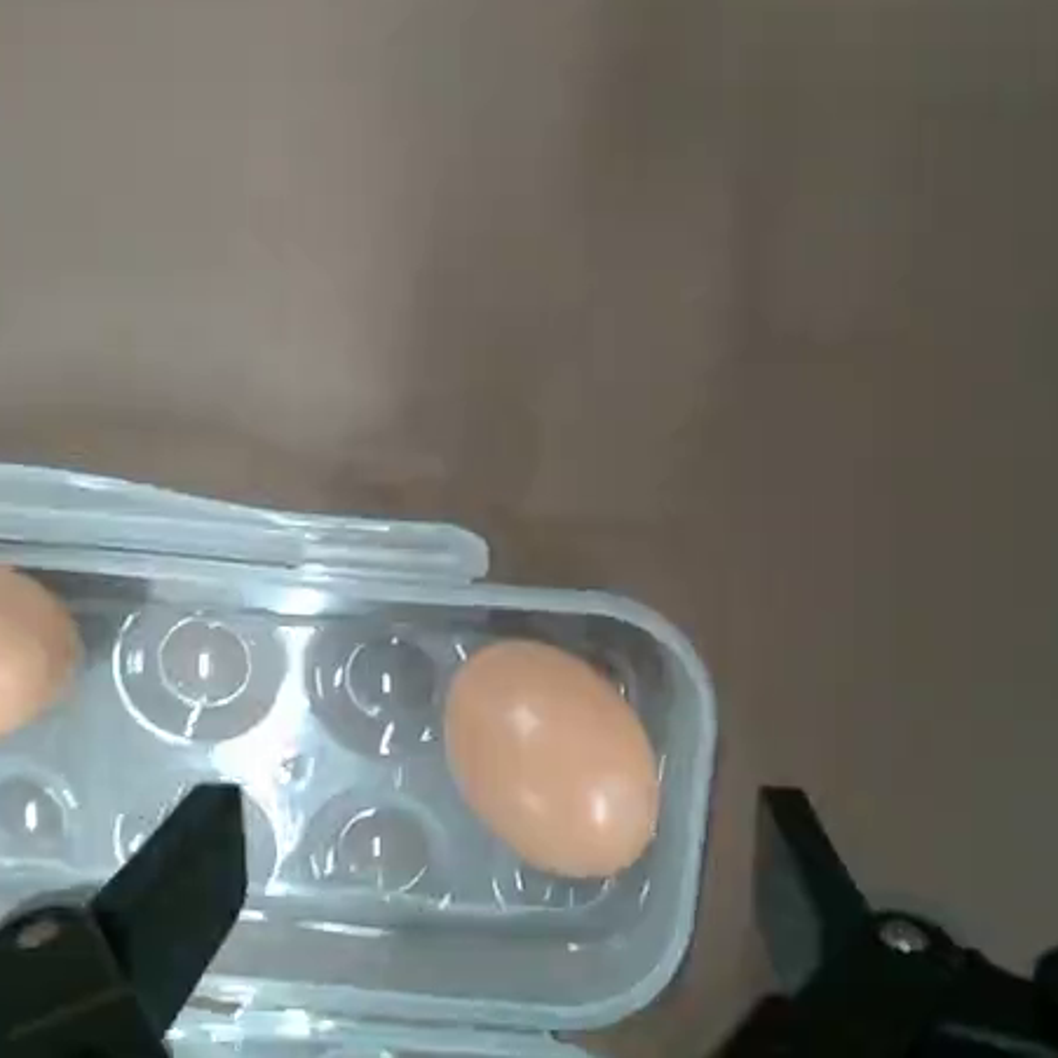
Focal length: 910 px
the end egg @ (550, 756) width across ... 41 millimeters
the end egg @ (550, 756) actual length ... 57 millimeters
